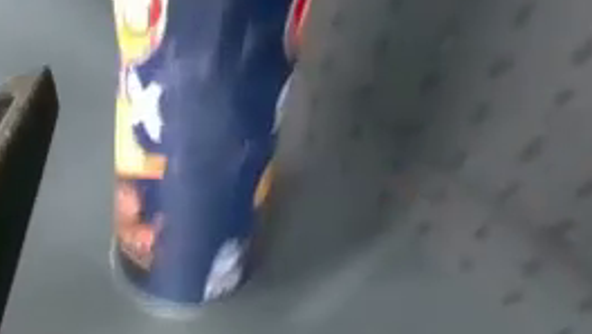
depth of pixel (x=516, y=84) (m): 0.259
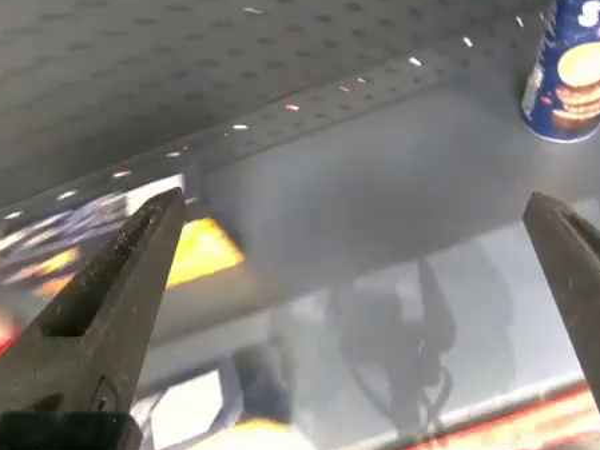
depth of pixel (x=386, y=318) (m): 0.329
